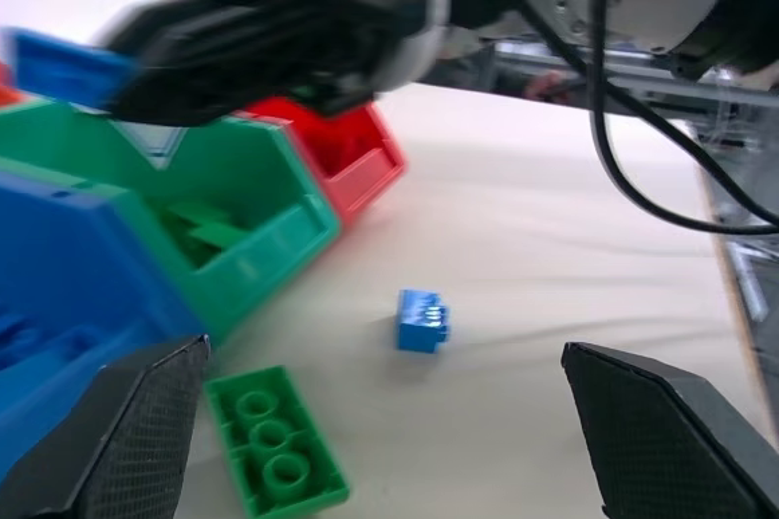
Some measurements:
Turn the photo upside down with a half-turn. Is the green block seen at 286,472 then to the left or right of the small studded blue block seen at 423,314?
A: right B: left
A
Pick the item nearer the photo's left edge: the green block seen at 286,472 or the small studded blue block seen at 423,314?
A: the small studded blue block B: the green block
B
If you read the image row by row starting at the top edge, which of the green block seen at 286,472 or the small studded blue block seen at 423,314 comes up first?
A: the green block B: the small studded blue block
B
